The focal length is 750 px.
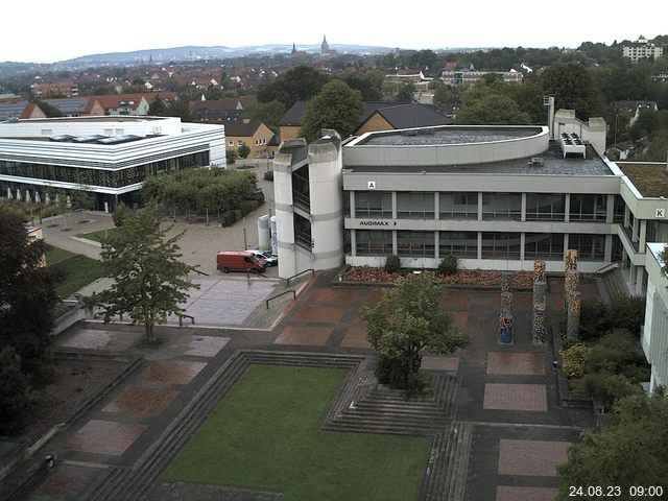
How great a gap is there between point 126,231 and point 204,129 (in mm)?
48505

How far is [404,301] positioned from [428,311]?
0.92m

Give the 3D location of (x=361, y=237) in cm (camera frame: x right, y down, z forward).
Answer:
(155, -73, 4188)

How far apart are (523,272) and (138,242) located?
19.9 meters

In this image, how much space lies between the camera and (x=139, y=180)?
221ft

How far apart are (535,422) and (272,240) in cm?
2578

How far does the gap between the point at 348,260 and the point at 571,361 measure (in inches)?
683

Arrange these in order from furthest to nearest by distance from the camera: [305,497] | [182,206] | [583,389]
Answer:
[182,206] → [583,389] → [305,497]

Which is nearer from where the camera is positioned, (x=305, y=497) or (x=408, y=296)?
(x=305, y=497)

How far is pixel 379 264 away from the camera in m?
41.7

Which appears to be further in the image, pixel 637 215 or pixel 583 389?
pixel 637 215

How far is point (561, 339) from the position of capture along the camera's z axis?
99.1 feet

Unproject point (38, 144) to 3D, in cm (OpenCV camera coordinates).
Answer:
(-2797, -1002, 7056)

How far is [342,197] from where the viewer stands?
4169 cm

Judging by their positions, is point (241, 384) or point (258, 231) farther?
point (258, 231)

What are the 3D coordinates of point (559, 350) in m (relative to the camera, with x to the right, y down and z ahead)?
(8.80, 3.88, 29.06)

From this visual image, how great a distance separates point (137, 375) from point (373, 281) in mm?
14238

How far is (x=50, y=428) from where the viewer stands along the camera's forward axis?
997 inches

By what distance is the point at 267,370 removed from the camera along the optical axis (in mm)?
29594

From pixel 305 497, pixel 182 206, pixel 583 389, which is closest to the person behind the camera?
pixel 305 497

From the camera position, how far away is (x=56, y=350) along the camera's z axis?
104 ft

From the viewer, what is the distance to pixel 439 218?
1586 inches

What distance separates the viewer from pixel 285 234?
138ft
